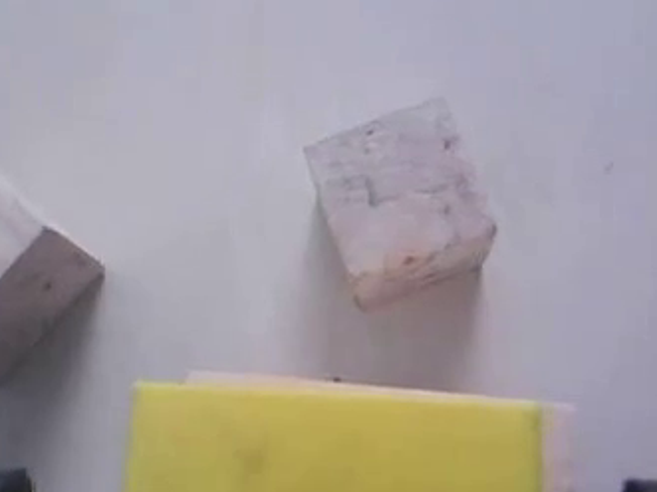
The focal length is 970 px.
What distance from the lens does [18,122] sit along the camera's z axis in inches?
12.05

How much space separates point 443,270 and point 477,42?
7.7 centimetres

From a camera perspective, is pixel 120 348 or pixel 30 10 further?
pixel 30 10

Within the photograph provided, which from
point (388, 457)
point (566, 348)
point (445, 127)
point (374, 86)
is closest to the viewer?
point (388, 457)

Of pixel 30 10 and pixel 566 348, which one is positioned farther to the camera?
pixel 30 10

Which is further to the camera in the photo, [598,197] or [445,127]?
[598,197]

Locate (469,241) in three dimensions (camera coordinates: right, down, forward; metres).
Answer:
(0.036, -0.001, 0.246)

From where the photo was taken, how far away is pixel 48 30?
31.3 cm

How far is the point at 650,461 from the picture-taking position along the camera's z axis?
0.875 feet

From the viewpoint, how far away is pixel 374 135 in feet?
0.832

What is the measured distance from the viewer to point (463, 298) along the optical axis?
11.08 inches

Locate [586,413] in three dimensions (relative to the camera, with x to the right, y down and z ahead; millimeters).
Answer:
(72, 47, 271)

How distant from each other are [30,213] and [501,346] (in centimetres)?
13.3

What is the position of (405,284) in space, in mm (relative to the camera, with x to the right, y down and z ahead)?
(21, 11, 265)

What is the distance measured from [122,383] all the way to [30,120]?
3.48 inches

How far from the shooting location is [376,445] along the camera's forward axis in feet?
0.444

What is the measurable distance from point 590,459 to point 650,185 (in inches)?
3.19

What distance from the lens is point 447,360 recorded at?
27.8 centimetres

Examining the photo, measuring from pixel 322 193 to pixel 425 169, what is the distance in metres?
0.027

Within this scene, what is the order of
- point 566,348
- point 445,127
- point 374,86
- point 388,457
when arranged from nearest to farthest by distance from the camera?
1. point 388,457
2. point 445,127
3. point 566,348
4. point 374,86

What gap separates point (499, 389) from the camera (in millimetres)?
274

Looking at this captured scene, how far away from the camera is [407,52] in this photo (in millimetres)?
302

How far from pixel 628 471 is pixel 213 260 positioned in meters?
0.132
